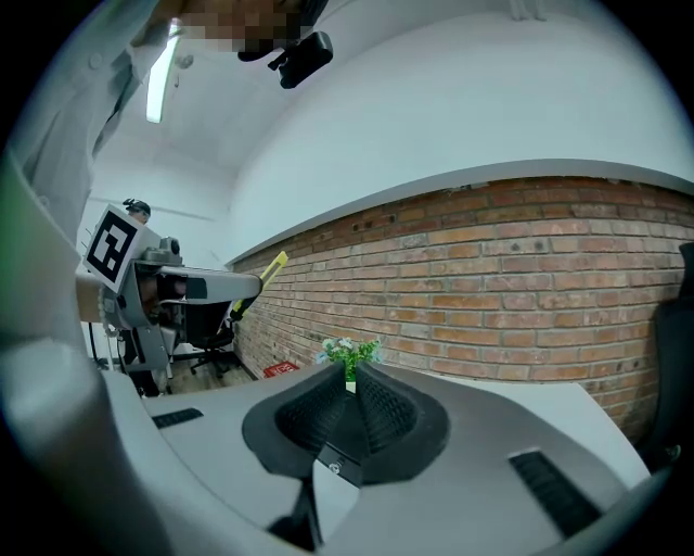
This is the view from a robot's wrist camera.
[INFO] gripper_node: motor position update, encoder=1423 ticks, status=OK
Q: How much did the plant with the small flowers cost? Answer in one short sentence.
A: I can't tell the plant's price from the photo.
Q: Camera distance of the spot at pixel <471, 202>? Tell me briefly.
A: 19.7 inches or so.
Q: Which of the two, the plant at <347, 353> or the spot at pixel <305, 139>, is further from the camera? Answer in a sentence.
A: That's the spot at pixel <305, 139>.
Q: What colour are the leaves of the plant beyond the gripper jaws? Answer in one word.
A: Green
Q: Could you estimate how far the spot at pixel <279, 229> is from the camera? Tell me briefly.
A: Estimated at 42.6 inches.
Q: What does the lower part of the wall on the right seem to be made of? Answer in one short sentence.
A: It seems to be made of bricks.
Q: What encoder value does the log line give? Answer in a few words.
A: 1423 ticks
Q: Who's closer to the camera, the spot at pixel <422, 169> or the spot at pixel <375, 238>? Answer in a sentence.
A: I'd say the spot at pixel <422, 169>.
